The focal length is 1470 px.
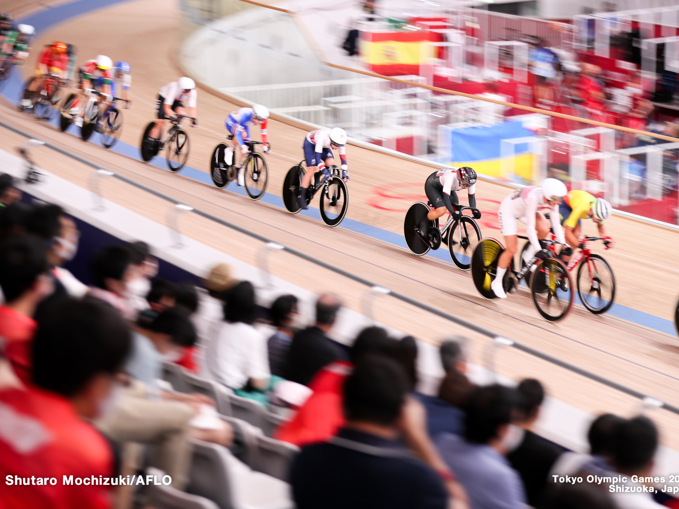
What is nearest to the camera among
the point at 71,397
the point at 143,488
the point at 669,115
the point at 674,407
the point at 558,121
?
the point at 71,397

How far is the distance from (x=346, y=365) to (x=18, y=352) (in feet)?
5.40

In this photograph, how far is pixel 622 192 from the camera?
18.5 metres

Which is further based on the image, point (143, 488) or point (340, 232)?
point (340, 232)

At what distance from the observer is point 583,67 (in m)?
26.9

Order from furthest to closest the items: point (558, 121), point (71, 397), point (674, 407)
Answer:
1. point (558, 121)
2. point (674, 407)
3. point (71, 397)

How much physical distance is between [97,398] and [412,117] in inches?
785

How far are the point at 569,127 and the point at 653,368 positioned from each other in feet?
26.0

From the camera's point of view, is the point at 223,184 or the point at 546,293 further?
the point at 223,184

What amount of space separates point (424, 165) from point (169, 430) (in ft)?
60.6

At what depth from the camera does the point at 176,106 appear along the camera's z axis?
1952 centimetres

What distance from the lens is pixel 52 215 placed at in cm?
708

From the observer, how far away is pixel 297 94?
25964 millimetres

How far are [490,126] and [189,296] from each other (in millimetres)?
14417

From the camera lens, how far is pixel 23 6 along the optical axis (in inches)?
1705

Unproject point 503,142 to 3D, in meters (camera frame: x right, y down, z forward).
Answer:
(2.32, -1.58, 20.77)

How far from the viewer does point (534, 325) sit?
42.1 ft

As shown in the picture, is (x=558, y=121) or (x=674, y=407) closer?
(x=674, y=407)

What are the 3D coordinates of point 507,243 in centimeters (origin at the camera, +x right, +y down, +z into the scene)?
(152, -10, 1327)

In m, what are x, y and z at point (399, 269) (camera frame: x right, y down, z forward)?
(0.61, 0.15, 14.95)

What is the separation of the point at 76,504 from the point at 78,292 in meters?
4.45

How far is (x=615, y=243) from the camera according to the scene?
17602mm

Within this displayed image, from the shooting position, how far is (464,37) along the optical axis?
3186 centimetres
